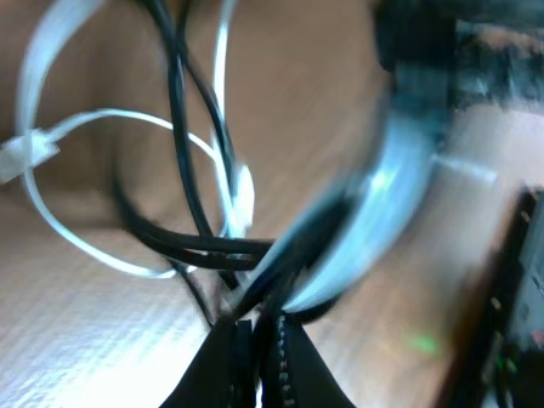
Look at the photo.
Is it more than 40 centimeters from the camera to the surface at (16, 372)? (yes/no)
no
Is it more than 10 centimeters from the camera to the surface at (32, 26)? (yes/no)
yes
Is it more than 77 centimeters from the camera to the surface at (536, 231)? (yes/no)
no
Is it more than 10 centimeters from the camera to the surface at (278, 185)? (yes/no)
yes
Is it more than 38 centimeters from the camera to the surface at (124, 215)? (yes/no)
no
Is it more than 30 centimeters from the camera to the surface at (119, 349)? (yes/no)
no
